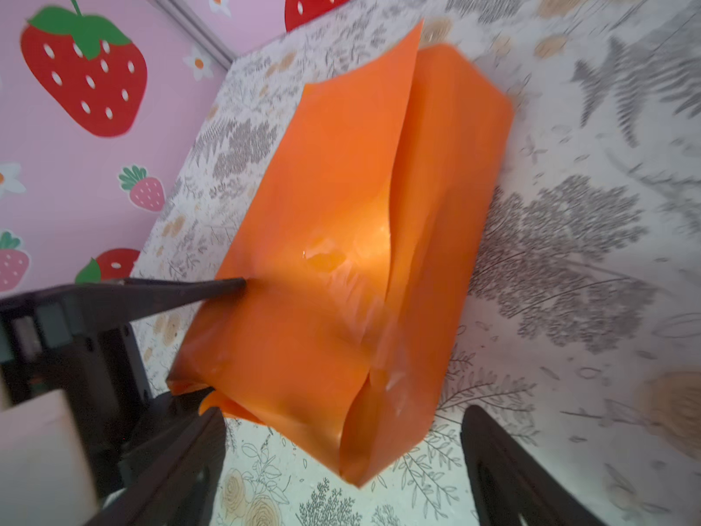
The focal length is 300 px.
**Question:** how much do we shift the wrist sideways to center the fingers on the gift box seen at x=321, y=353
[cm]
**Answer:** left: 1.1cm

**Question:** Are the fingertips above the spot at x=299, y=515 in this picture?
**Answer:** yes

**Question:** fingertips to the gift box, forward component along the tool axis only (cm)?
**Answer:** 3.4cm

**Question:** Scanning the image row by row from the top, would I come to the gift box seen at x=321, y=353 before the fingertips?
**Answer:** yes

